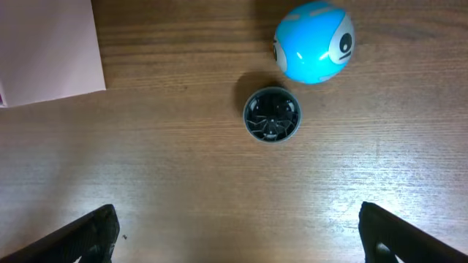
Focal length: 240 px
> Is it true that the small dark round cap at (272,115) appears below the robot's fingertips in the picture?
No.
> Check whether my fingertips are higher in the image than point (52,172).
No.
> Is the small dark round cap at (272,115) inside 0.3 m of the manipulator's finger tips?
Yes.
